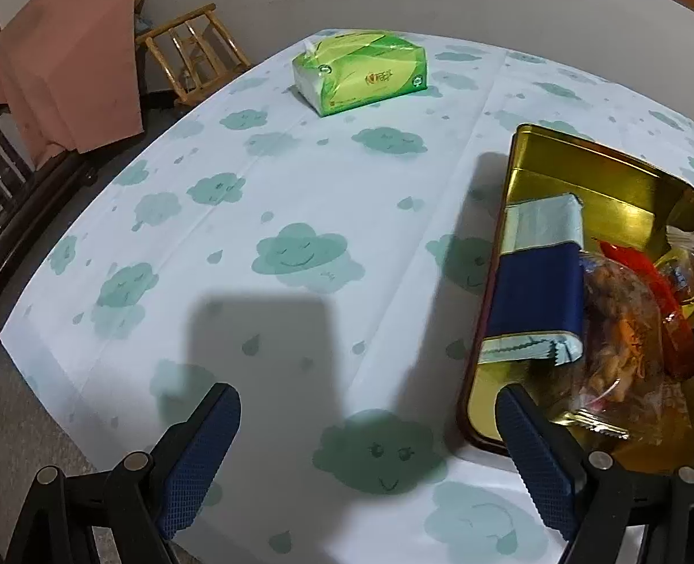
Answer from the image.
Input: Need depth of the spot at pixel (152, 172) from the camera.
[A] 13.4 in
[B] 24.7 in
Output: [A] 13.4 in
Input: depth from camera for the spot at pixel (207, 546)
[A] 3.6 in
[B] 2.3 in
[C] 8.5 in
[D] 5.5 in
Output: [D] 5.5 in
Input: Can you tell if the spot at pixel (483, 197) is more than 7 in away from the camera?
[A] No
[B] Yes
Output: [B] Yes
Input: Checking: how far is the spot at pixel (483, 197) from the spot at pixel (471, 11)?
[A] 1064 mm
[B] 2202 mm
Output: [A] 1064 mm
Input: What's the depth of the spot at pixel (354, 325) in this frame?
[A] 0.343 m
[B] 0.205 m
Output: [B] 0.205 m
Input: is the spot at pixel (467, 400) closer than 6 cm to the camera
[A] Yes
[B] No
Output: [B] No
